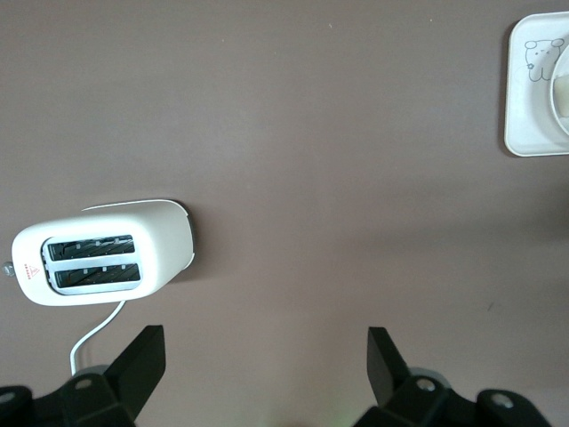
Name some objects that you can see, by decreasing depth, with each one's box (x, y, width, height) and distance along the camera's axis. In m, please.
- white tray: [505, 12, 64, 145], 0.562 m
- white toaster: [12, 199, 183, 107], 0.500 m

